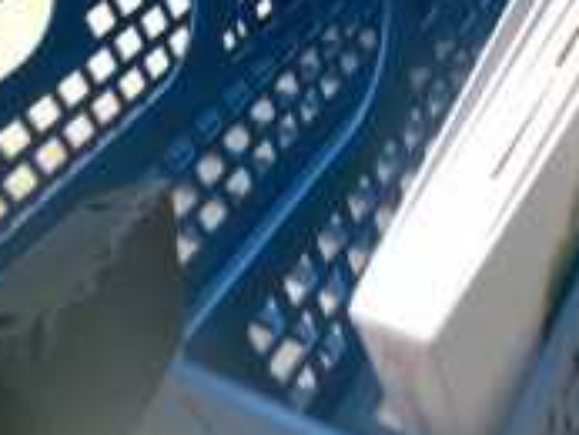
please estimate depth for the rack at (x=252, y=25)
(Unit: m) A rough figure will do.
0.30

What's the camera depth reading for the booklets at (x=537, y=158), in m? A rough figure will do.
0.14

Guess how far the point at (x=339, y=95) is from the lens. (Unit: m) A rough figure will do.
0.36

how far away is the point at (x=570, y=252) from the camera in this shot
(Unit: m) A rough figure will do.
0.16

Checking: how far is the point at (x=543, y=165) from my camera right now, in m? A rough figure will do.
0.14

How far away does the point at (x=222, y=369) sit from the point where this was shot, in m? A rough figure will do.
0.21

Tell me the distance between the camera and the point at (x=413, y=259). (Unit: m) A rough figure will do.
0.13

